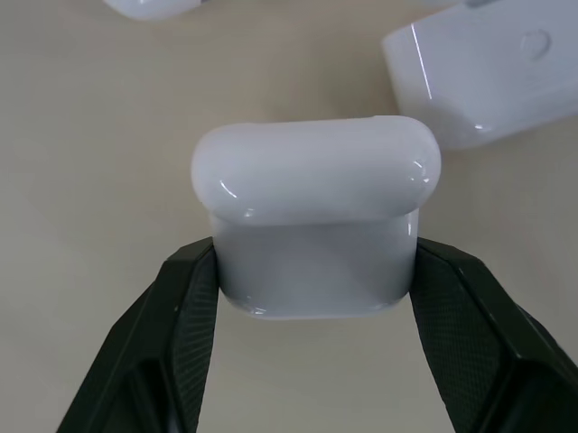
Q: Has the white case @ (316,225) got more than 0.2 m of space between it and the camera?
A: No
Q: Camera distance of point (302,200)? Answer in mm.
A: 71 mm
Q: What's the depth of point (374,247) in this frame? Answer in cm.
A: 8 cm
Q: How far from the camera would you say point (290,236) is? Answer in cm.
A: 8 cm
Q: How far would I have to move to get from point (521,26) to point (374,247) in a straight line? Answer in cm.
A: 6 cm
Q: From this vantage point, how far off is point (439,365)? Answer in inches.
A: 3 in
